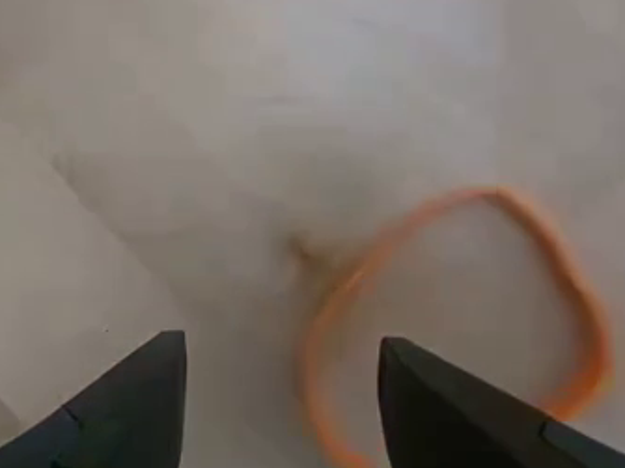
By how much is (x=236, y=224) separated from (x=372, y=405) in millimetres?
47

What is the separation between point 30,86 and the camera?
0.406ft

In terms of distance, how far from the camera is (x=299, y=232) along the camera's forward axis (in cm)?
12.5

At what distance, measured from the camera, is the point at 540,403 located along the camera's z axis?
12.7 cm

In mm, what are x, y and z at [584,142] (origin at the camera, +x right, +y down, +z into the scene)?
(51, -17, 123)

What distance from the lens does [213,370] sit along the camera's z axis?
5.01 inches

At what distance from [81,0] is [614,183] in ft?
0.369

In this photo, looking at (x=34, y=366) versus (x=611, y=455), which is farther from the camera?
(x=34, y=366)

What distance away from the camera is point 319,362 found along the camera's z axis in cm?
12.7

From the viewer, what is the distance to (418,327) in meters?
0.126

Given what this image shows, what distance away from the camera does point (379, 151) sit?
0.124 m

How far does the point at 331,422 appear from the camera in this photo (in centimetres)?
12.8

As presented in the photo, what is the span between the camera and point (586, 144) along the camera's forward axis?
0.123m

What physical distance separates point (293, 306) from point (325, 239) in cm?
1.5

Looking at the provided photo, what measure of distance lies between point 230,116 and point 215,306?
4.0cm

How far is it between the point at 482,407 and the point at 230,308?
0.200ft

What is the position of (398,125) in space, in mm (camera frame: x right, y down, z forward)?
(16, -21, 124)

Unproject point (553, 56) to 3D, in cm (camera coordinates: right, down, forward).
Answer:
(4.5, -3.3, 12.2)

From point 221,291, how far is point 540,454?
0.074 metres

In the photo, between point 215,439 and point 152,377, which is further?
point 215,439
